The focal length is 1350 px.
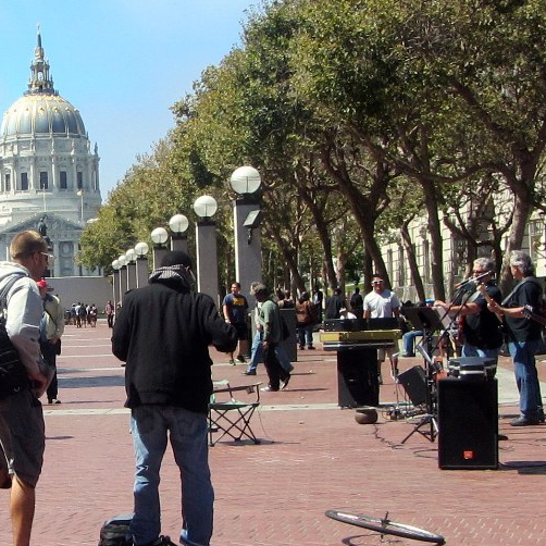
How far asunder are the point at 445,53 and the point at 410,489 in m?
15.6

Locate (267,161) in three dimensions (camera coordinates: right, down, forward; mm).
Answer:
(-161, -3002, 36328)

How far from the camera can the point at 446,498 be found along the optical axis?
919cm

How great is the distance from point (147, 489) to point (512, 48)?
59.6 feet

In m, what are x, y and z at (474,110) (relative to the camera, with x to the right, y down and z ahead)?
(3.78, -3.05, 25.34)

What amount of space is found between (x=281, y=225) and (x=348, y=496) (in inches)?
1489

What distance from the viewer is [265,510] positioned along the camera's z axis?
893 cm

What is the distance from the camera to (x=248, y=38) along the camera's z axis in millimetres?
35024

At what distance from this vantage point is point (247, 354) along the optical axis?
28068 mm

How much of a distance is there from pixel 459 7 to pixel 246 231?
18.5 ft

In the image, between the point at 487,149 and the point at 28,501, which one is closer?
the point at 28,501

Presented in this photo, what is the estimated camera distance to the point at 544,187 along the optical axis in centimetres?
3945

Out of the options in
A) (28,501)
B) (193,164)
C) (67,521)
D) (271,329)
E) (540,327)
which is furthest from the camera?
(193,164)

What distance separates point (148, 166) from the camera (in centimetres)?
7658

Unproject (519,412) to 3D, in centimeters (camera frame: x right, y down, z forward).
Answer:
(266, 151, 1461)

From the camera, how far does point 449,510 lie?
8.70m

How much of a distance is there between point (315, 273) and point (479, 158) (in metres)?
38.4

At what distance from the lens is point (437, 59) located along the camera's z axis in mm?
23933

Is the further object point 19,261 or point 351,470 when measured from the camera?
point 351,470

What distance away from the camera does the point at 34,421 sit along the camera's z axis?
7015 mm

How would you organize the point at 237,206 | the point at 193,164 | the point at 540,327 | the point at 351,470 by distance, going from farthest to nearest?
the point at 193,164, the point at 237,206, the point at 540,327, the point at 351,470

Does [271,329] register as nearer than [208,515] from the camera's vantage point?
No

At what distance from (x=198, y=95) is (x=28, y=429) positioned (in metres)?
48.3
